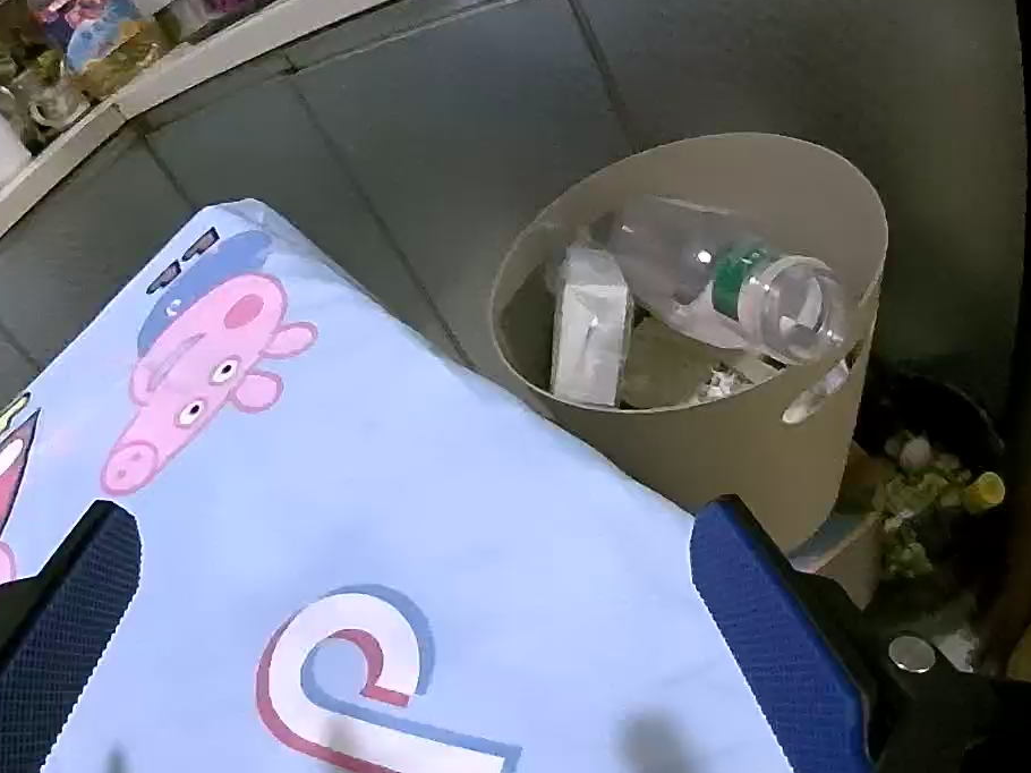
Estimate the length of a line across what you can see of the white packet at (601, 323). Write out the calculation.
Physical size ≈ 3.7 cm
Opposite edges: (555, 321), (630, 325)
Size in the image = √((630 - 555)² + (325 - 321)²) = 75 px
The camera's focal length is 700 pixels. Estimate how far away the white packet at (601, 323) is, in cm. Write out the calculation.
Depth = focal length · physical size / size in the image = 700 · 3.7 / 75 = 34.5 cm
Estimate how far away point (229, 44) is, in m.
0.790
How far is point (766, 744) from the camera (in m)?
0.152
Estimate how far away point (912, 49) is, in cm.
39.5
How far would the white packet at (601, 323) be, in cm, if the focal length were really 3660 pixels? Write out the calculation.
Depth = focal length · physical size / size in the image = 3660 · 3.7 / 75 = 180.6 cm
